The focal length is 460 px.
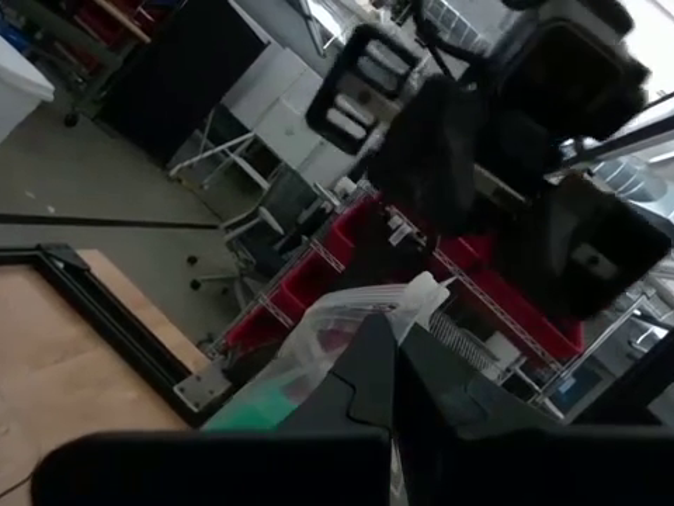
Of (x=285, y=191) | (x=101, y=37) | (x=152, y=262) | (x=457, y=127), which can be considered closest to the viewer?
(x=457, y=127)

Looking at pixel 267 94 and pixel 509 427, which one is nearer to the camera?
pixel 509 427

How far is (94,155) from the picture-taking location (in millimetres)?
3667

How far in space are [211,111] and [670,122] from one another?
3.973 metres

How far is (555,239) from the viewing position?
18.7 cm

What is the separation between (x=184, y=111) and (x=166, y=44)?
24.11 inches

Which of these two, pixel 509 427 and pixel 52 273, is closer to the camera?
pixel 509 427

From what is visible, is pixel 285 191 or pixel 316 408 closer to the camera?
pixel 316 408

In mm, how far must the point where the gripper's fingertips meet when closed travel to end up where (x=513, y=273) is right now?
119

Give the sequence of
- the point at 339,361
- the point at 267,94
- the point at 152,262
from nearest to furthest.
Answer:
the point at 339,361 → the point at 152,262 → the point at 267,94

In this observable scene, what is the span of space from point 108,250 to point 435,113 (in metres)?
2.759

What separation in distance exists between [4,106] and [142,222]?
1423 mm

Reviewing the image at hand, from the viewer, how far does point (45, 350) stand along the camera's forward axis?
0.566m

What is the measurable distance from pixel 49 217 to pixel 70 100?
1.971 m

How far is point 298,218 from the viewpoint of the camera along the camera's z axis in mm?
3216

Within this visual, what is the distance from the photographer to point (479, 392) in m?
0.066

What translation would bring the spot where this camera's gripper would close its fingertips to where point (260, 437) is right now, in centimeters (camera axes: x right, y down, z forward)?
(-1.9, -0.6, -7.4)

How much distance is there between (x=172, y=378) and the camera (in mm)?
686

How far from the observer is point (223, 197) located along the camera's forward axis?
5002 mm

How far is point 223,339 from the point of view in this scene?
6.679 ft

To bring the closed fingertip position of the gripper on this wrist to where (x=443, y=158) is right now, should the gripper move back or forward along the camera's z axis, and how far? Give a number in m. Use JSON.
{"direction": "forward", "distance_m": 0.077}

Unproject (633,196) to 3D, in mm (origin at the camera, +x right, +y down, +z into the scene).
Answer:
(2388, -456, 3569)

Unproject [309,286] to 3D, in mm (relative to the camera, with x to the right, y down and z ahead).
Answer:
(-121, 148, 2043)

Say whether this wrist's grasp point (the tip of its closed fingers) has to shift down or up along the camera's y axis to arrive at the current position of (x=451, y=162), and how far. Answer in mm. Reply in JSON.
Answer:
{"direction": "up", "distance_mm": 56}

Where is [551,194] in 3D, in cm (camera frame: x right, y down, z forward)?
(9.9, -2.7, 20.7)

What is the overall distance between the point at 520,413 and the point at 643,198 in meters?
4.280

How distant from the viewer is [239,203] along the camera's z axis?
198.05 inches
